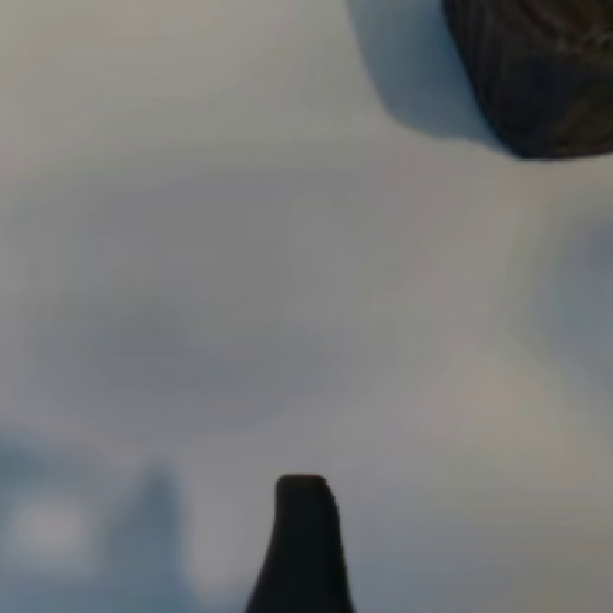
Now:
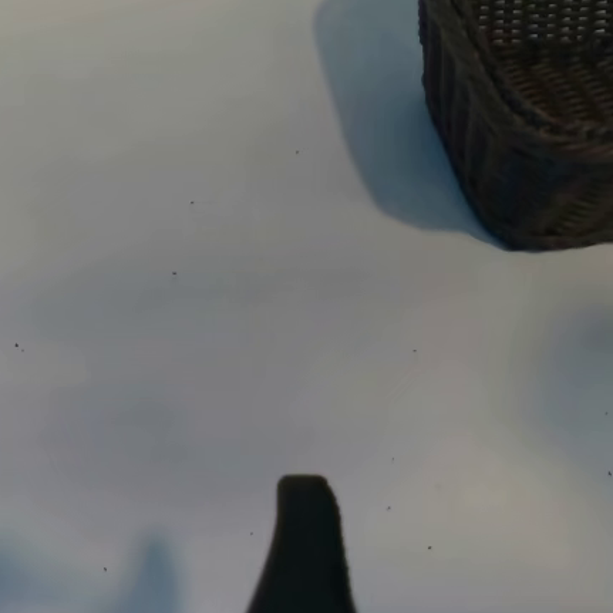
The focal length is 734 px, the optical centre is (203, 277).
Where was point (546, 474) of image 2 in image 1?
[546, 376]
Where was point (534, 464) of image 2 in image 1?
[534, 367]
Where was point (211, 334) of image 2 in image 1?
[224, 246]
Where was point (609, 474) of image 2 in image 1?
[606, 376]
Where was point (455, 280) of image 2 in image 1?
[466, 191]
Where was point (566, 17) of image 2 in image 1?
out of view
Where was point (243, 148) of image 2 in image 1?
[256, 58]
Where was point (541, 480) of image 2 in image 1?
[540, 382]
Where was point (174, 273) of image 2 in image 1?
[188, 186]
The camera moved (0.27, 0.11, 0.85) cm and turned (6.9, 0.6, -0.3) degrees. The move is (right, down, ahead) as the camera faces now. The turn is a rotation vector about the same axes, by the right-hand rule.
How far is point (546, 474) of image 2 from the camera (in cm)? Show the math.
In image 1: (546, 376)
Lens distortion: small
Without the rotation = (546, 376) rotated by (-6.9, -0.6, 0.3) degrees = (544, 469)
Disparity in y = 469 - 474 = -5 px, too small to triangulate
Estimated depth: about 30.2 cm
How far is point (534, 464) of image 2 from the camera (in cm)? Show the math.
In image 1: (534, 367)
Lens distortion: small
Without the rotation = (534, 367) rotated by (-6.9, -0.6, 0.3) degrees = (531, 460)
Disparity in y = 460 - 464 = -4 px, too small to triangulate
Estimated depth: about 30.4 cm
